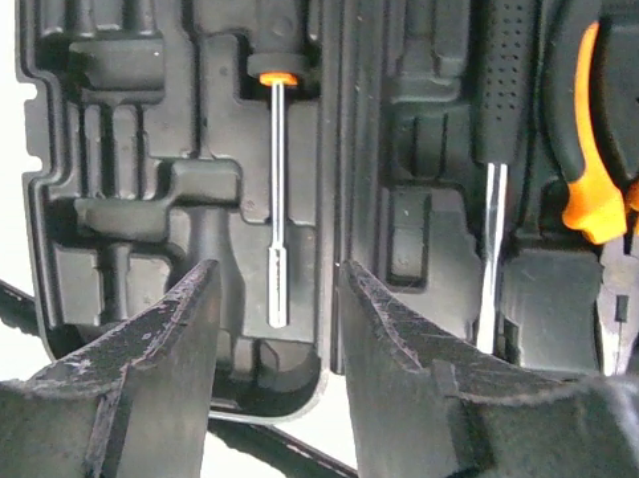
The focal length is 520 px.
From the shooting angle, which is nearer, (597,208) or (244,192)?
(597,208)

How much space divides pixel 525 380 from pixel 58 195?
0.226m

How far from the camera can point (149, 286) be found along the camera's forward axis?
0.235 meters

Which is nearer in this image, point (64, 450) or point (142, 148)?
point (64, 450)

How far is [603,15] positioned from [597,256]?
88 millimetres

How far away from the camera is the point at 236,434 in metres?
0.274

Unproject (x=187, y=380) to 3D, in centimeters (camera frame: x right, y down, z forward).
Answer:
(-2.5, 2.6, 9.6)

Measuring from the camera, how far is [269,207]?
21.9cm

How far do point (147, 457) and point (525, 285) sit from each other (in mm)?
169

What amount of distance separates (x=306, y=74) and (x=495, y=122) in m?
0.075

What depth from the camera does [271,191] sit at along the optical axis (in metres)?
0.217

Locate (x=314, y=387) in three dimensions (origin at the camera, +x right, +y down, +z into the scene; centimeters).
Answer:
(-0.2, 6.3, 22.4)

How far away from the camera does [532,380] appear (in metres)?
0.073

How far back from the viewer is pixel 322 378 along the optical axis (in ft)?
0.727

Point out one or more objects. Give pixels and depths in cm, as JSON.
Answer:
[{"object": "pliers", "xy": [594, 205], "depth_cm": 19.3}, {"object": "screwdriver", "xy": [279, 92], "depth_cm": 20.7}, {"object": "case", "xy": [122, 92], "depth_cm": 22.5}]

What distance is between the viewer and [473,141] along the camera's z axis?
8.20 inches

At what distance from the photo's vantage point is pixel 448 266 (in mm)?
208

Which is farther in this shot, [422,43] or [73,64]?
[73,64]
